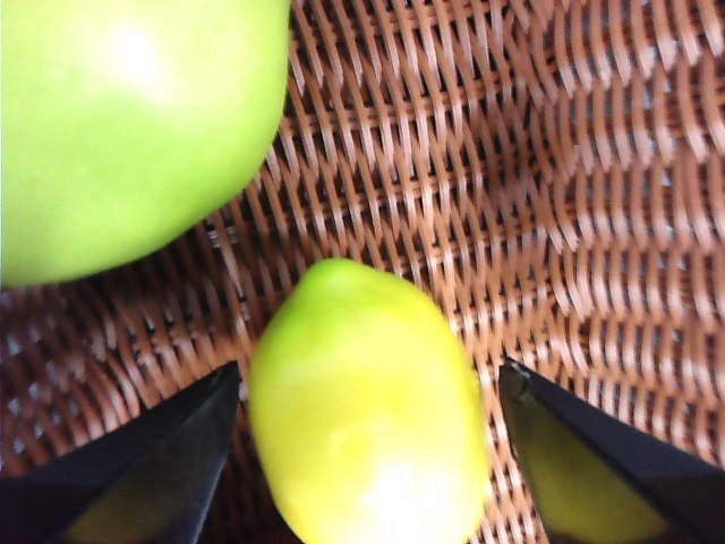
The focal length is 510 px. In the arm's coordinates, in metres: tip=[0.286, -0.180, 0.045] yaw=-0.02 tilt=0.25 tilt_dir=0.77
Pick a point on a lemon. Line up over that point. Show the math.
Lemon: at (369, 419)
Where the gripper would land: (370, 376)
Offset right in the image ≈ -0.005 m
Offset up in the image ≈ 0.000 m
Image right, in the arm's axes = (cos(yaw), sin(yaw)) = (cos(-0.02), sin(-0.02)) = (1.000, -0.020)
Image up, in the arm's axes = (-sin(yaw), cos(yaw)) = (0.020, 1.000)
Move = offset right · image right + offset up · image up = -0.005 · (1.000, -0.020) + 0.000 · (0.020, 1.000) = (-0.005, 0.000) m
Target = tip + move = (0.286, -0.180) + (-0.005, 0.000) = (0.281, -0.180) m
Length of the move = √((-0.005)² + 0.000²) = 0.005 m
Lined up before moving (within 0.02 m)? 0.005 < 0.02, so yes
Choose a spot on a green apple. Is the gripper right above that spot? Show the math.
Green apple: at (126, 126)
Where the gripper would land: (370, 376)
Offset right in the image ≈ -0.043 m
Offset up in the image ≈ 0.058 m
Image right, in the arm's axes = (cos(yaw), sin(yaw)) = (cos(-0.02), sin(-0.02)) = (1.000, -0.020)
Image up, in the arm's axes = (-sin(yaw), cos(yaw)) = (0.020, 1.000)
Move = offset right · image right + offset up · image up = -0.043 · (1.000, -0.020) + 0.058 · (0.020, 1.000) = (-0.042, 0.059) m
Target = tip + move = (0.286, -0.180) + (-0.042, 0.059) = (0.244, -0.121) m
Length of the move = √((-0.042)² + 0.059²) = 0.072 m
Lined up (within 0.02 m)? 0.072 ≥ 0.02, so no
